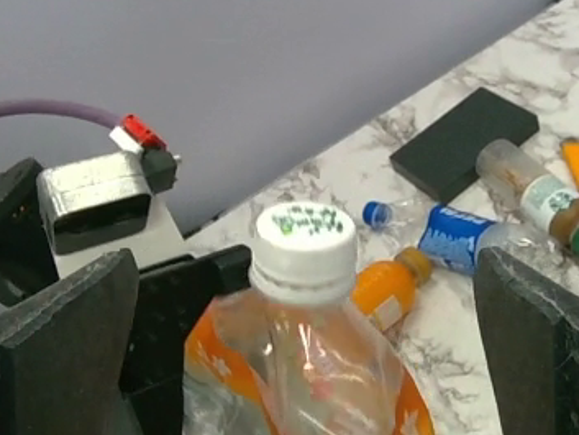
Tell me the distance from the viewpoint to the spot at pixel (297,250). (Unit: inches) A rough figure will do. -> 8 inches.
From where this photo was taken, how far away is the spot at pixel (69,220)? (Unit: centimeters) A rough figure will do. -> 27 centimeters.
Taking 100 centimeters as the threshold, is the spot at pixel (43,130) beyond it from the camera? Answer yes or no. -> No.
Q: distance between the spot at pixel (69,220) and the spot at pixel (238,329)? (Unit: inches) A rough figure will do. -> 4 inches.
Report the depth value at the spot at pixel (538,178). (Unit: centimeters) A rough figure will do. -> 66 centimeters.
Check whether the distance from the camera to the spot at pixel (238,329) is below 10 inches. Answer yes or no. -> Yes.
